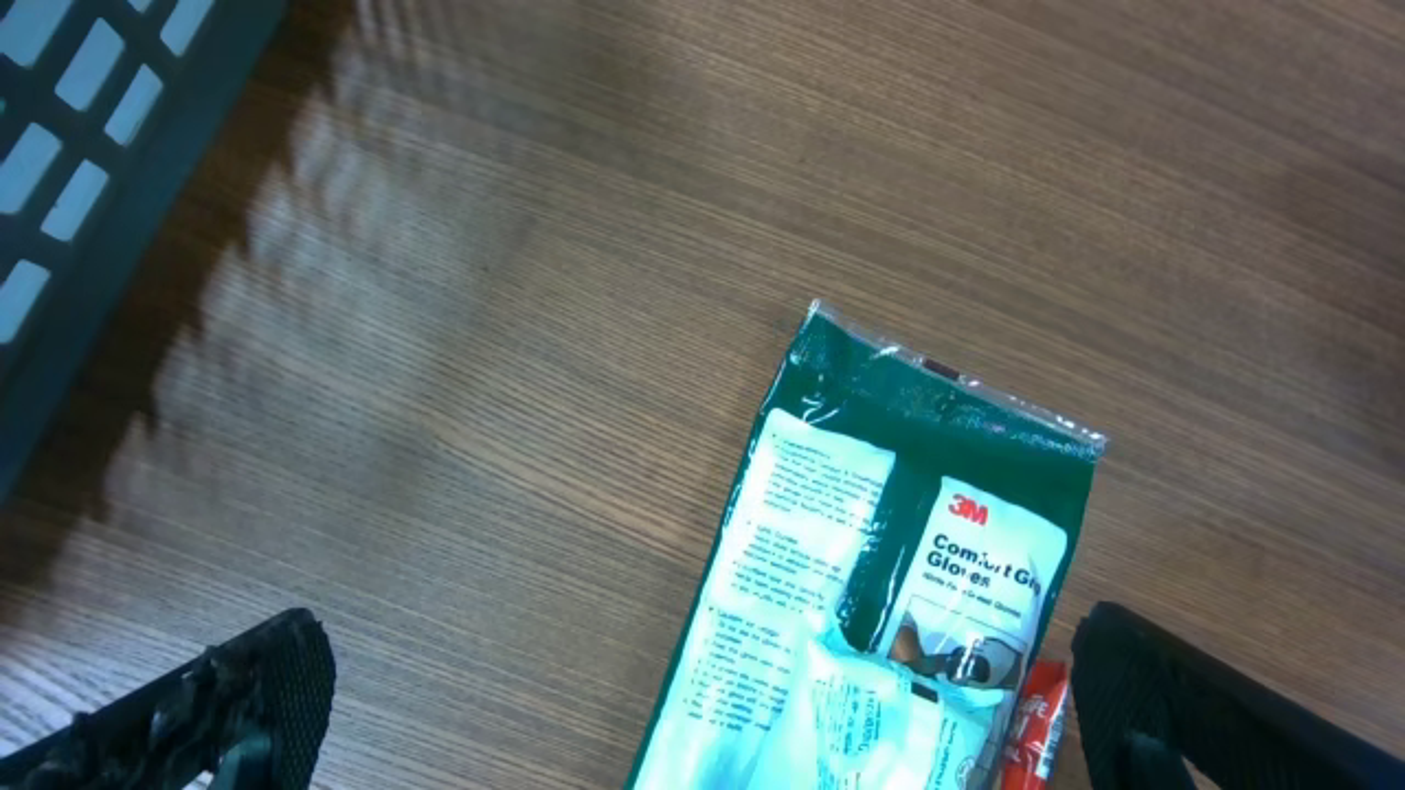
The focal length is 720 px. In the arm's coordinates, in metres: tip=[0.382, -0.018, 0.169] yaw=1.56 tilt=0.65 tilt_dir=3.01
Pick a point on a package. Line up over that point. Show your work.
Package: at (905, 512)
Spot straight below the gripper: (659, 575)
Error right in the image ≈ 0.092 m
Error up in the image ≈ 0.025 m
Image right, in the arm's axes = (cos(yaw), sin(yaw)) = (cos(1.56), sin(1.56)) = (0.011, 1.000)
Image up, in the arm's axes = (-sin(yaw), cos(yaw)) = (-1.000, 0.011)
Move = error right × image right + error up × image up = 0.092 × (0.011, 1.000) + 0.025 × (-1.000, 0.011) = (-0.024, 0.092) m
Goal = tip + move = (0.382, -0.018) + (-0.024, 0.092) = (0.358, 0.074) m
Distance to move = √((-0.024)² + 0.092²) = 0.095 m
Lined up before moving (within 0.02 m)? 0.095 ≥ 0.02, so no
